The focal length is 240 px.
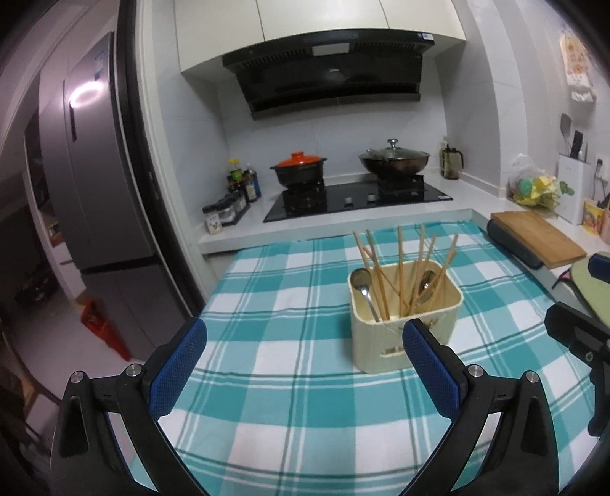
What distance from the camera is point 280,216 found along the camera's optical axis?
2.896 ft

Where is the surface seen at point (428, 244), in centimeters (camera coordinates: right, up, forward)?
(37.5, 2.5, 63.3)

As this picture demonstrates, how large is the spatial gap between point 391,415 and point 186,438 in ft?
1.033

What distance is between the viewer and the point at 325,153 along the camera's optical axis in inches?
46.49

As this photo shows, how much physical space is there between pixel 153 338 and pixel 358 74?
5.666 feet

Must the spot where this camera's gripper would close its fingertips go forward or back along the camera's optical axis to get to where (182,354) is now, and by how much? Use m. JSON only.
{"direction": "back", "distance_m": 0.048}

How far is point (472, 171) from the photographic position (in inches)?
34.80

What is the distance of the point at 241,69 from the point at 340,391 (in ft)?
3.765

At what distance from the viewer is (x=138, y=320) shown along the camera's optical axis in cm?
102.9

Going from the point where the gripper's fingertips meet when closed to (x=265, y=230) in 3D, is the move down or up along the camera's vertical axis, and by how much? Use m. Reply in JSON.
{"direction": "up", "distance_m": 0.112}

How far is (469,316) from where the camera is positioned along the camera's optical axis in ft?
1.203

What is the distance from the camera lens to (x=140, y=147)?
58.1 centimetres

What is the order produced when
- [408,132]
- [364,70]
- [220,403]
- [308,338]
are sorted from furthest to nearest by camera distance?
[408,132], [364,70], [308,338], [220,403]

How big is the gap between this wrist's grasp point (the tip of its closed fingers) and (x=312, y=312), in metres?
0.369

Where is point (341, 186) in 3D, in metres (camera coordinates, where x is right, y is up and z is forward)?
(0.194, 0.333, 1.140)

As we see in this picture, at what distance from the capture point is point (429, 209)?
0.722m

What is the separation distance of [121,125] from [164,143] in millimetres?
200

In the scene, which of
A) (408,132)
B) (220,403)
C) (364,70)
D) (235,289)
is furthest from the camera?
(408,132)

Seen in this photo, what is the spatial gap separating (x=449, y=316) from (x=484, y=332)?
0.162 meters

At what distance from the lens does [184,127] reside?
75.6 centimetres

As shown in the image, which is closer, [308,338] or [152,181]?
[308,338]

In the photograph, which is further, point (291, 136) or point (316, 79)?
point (291, 136)

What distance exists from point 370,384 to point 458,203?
2.441 ft

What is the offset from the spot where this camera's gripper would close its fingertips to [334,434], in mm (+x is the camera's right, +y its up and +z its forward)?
(43, -214, 120)

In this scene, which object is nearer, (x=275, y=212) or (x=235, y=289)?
(x=235, y=289)

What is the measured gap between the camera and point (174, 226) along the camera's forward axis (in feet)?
2.387

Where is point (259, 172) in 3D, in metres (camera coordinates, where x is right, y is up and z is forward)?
(-0.243, 0.446, 1.247)
